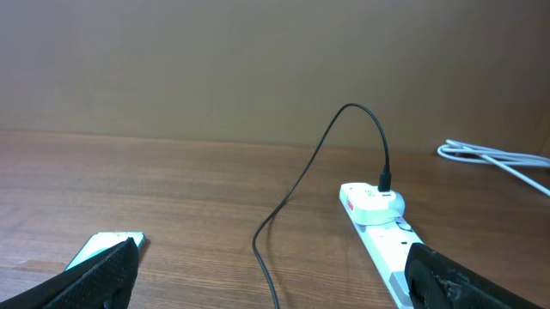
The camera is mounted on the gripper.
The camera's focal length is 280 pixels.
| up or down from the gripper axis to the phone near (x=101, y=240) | Down. |
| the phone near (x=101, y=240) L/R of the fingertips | Left. |
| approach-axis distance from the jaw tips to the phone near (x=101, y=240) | 0.193 m. |
